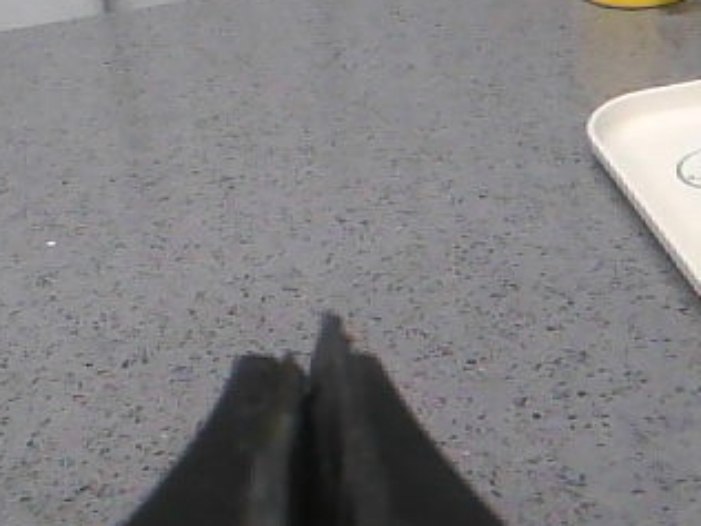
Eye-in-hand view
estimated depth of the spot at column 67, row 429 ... 36.7 cm
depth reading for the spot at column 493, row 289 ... 40.4 cm
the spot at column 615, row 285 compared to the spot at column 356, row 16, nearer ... the spot at column 615, row 285
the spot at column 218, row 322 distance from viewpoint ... 40.6 cm
